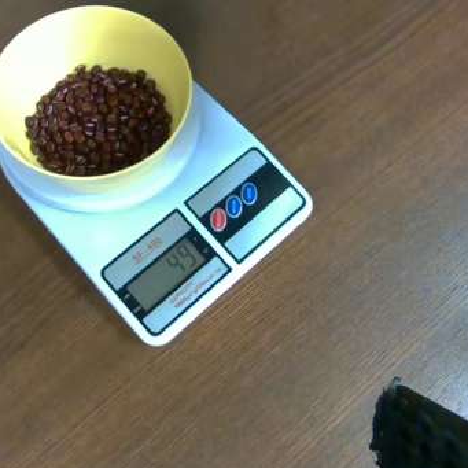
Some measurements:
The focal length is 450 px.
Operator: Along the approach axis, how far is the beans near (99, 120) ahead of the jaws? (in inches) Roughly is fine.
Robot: about 9 inches
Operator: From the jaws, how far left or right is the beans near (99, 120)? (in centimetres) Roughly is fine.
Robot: 5 centimetres left
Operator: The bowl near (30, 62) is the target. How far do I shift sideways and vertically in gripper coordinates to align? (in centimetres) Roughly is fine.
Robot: 9 centimetres left, then 5 centimetres up
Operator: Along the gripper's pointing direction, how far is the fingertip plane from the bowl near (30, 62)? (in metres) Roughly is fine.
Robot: about 0.24 metres
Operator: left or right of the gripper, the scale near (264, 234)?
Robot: right
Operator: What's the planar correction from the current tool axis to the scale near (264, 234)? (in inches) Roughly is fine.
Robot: 2 inches right, then 2 inches down
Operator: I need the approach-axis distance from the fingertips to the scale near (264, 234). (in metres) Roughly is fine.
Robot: about 0.21 metres
